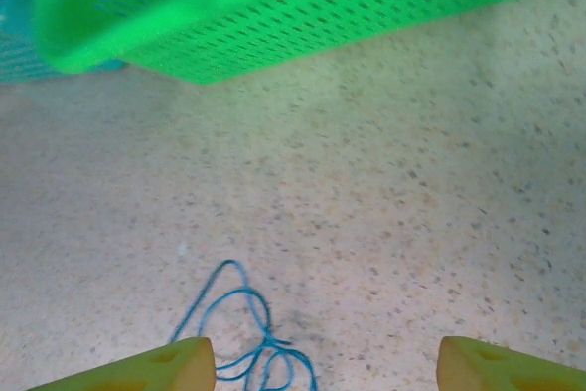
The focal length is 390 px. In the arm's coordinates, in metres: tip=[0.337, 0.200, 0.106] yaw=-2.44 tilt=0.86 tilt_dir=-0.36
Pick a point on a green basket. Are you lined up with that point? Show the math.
Green basket: at (160, 24)
Going straight down, the gripper lands at: (431, 339)
Error right in the picture ~ -0.077 m
Error up in the picture ~ 0.128 m
Picture right, in the arm's axes = (cos(yaw), sin(yaw)) = (cos(-2.44), sin(-2.44)) = (-0.764, -0.645)
Picture up, in the arm's axes = (-sin(yaw), cos(yaw)) = (0.645, -0.764)
Move = error right * picture right + error up * picture up = -0.077 * (-0.764, -0.645) + 0.128 * (0.645, -0.764) = (0.141, -0.048) m
New position = tip + move = (0.337, 0.200) + (0.141, -0.048) = (0.478, 0.152) m
Length of the move = sqrt(0.141**2 + (-0.048)**2) = 0.149 m
Lined up (within 0.02 m)? 0.149 >= 0.02, so no
